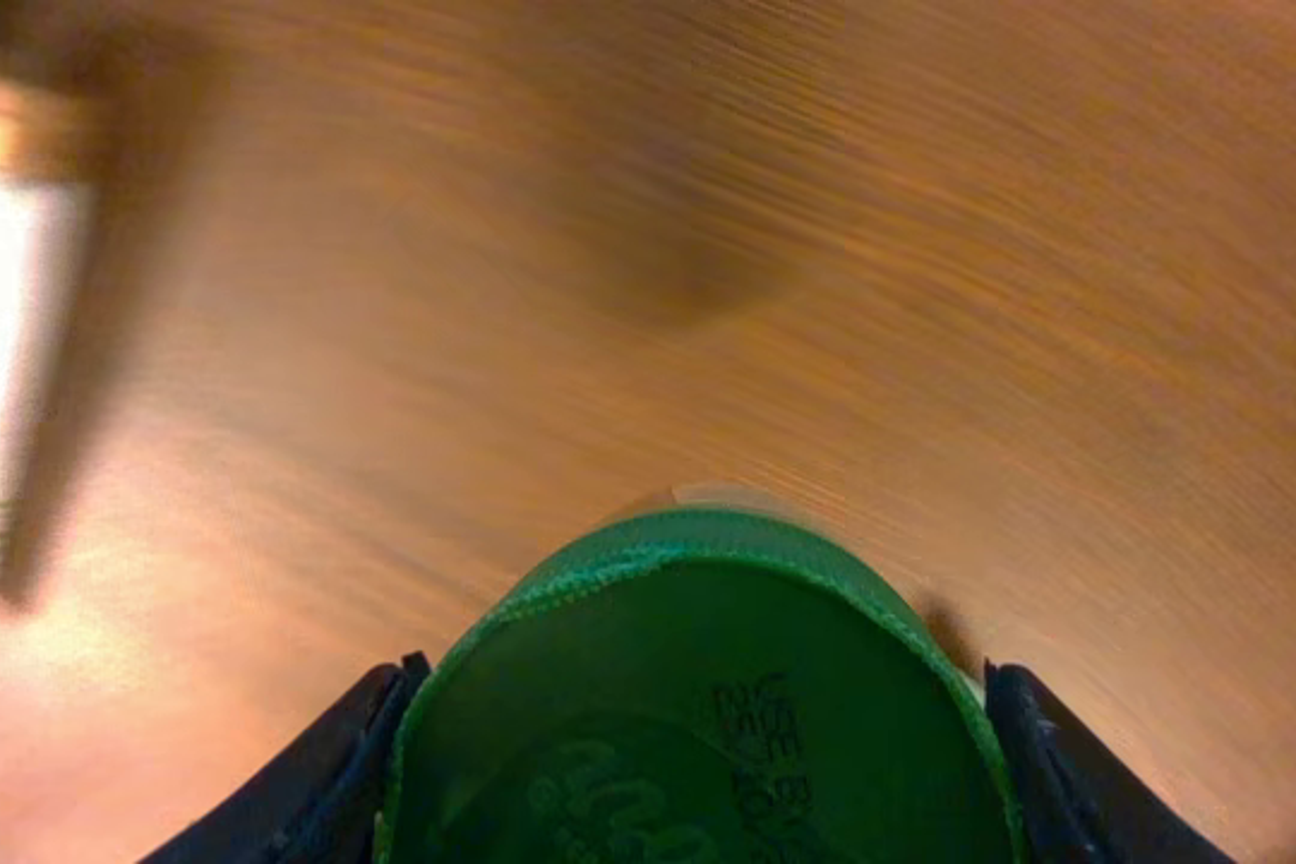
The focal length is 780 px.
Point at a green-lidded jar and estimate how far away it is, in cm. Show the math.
Pixel: (699, 706)
Opposite edges: (430, 679), (961, 679)
Size in the image = 961 - 430 = 531 px
Physical size ≈ 5.1 cm
Distance = focal length * physical size / size in the image = 780 * 5.1 / 531 = 7.5 cm
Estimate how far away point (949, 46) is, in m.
0.221
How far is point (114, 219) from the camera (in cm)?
27.6
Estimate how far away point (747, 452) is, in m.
0.248
